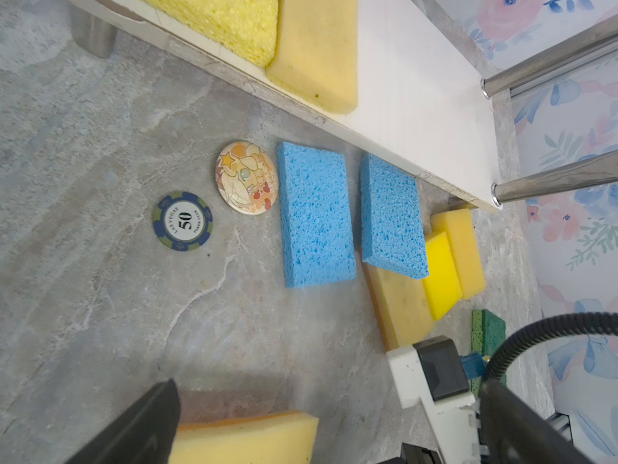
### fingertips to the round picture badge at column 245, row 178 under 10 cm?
No.

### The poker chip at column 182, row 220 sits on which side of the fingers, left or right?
left

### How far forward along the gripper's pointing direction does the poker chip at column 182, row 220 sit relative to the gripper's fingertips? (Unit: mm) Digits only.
138

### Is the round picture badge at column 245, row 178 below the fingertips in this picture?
No.

